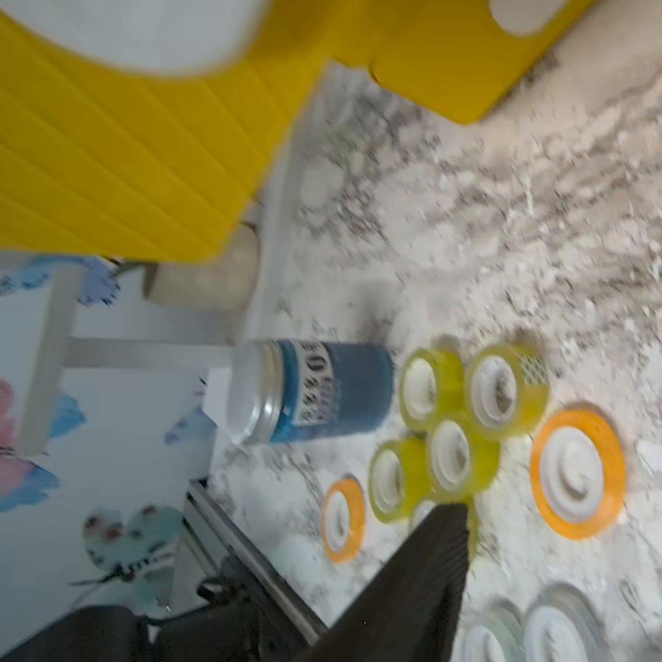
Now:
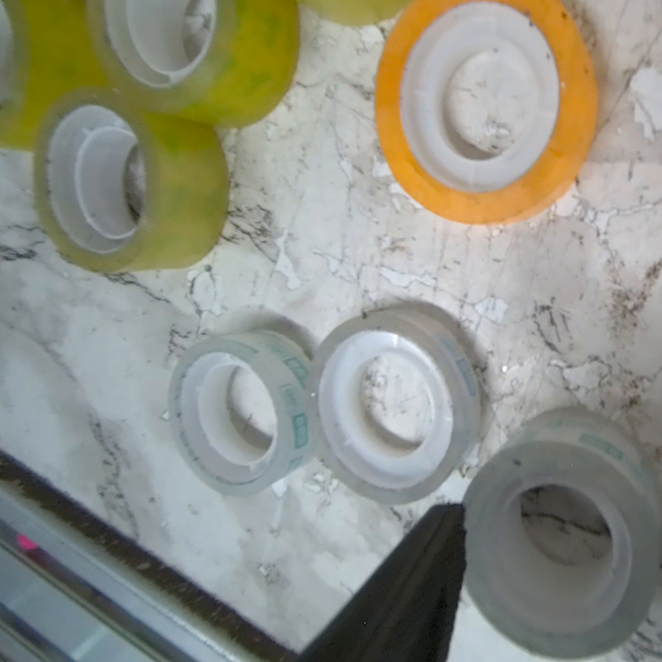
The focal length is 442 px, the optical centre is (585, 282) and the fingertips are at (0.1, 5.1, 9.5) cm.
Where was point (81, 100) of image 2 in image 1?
[424, 498]
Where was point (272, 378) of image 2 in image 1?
[503, 640]
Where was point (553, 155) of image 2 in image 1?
[607, 496]
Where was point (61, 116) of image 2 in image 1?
[417, 505]
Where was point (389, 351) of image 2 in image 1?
[555, 618]
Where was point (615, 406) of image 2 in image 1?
out of view
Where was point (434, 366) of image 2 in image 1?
[575, 628]
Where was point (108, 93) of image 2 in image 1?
[433, 494]
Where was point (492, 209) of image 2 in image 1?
[588, 527]
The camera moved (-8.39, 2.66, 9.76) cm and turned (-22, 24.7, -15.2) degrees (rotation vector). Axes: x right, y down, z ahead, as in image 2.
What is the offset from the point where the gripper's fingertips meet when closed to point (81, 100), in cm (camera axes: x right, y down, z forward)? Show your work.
In image 1: (424, 498)
Lens distortion: small, but non-square pixels can throw off triangulation
Estimated depth ≈ 11.6 cm
Right of the camera ≈ -13.3 cm
Down from the camera ≈ -4.5 cm
Offset = (right, down, depth) − fingertips = (-13.3, -4.5, 11.6) − (0.1, 5.1, 9.5) = (-13.4, -9.6, 2.1) cm
Between the fingers? no
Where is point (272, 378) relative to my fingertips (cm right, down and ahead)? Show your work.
In image 1: (503, 640)
Lens distortion: small, but non-square pixels can throw off triangulation
Estimated depth ≈ 11.7 cm
Right of the camera = (x − centre x) × depth ÷ focal length = (272 − 585) × 11.7 ÷ 442 = -8.3 cm
Down from the camera = (y − centre y) × depth ÷ focal length = (378 − 282) × 11.7 ÷ 442 = 2.5 cm
Offset = (right, down, depth) − fingertips = (-8.3, 2.5, 11.7) − (0.1, 5.1, 9.5) = (-8.4, -2.6, 2.2) cm
Between the fingers? no
